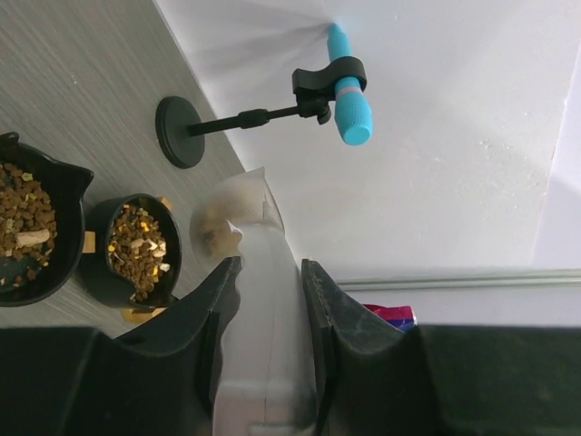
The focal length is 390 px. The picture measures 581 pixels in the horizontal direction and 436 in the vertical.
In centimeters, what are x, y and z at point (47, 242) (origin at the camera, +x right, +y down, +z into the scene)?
(-21.8, 2.2, 34.1)

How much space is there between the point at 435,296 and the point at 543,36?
2.227 ft

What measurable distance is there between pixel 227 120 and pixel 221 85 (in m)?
0.173

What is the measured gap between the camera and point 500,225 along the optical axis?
0.901 metres

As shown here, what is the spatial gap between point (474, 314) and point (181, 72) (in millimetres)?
894

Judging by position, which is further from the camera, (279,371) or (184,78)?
(184,78)

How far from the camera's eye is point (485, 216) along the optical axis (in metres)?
0.884

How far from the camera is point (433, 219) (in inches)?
35.91

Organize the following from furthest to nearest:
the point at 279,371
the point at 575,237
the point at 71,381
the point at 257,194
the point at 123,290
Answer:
1. the point at 575,237
2. the point at 123,290
3. the point at 257,194
4. the point at 279,371
5. the point at 71,381

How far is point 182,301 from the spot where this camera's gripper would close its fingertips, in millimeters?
54

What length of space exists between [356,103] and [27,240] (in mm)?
377

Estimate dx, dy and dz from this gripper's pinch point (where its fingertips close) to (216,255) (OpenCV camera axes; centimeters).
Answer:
(-2.4, -0.2, 2.4)

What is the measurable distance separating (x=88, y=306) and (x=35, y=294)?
0.358ft

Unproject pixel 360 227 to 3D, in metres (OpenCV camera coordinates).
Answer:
(0.171, 0.023, 0.966)

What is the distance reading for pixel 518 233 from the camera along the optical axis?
0.915 m

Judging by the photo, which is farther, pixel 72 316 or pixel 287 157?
pixel 287 157

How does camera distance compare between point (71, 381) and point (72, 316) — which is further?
point (72, 316)

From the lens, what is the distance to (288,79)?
682 mm

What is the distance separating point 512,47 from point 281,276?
2.092 feet

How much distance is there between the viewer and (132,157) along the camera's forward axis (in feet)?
1.639

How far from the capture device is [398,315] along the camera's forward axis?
1.801ft

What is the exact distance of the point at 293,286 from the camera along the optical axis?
13.1 cm

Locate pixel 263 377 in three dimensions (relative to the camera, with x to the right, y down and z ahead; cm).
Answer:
(-0.7, 4.0, 9.7)

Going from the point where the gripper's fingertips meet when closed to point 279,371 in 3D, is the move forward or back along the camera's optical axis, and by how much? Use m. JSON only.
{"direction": "back", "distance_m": 0.051}

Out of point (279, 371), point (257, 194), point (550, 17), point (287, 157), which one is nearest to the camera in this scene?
point (279, 371)

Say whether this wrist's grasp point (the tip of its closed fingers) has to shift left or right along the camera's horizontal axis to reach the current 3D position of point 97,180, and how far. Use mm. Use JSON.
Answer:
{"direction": "left", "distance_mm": 212}

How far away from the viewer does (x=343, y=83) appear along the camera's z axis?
0.510 metres
